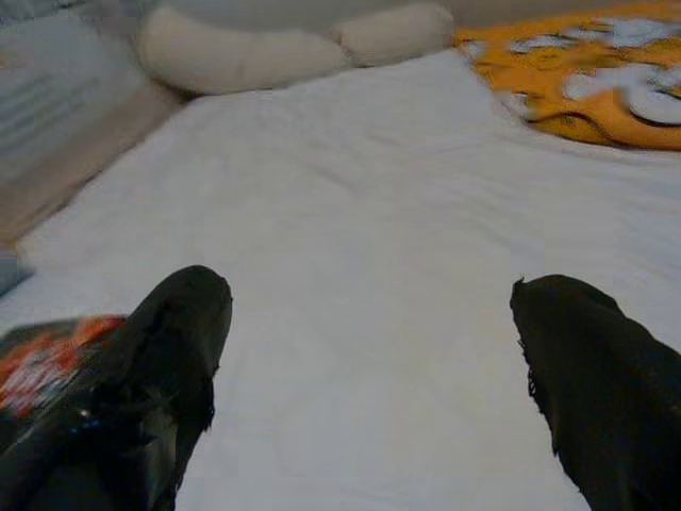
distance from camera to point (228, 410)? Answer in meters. Roughly 0.313 m from the viewpoint.
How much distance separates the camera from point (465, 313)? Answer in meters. 0.348 m, roughly.
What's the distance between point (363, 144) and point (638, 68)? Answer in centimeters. Estimated: 44.3 cm.
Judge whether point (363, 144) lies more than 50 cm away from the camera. yep
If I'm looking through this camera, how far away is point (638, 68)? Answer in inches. About 26.1 in from the camera.
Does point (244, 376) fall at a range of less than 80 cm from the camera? yep
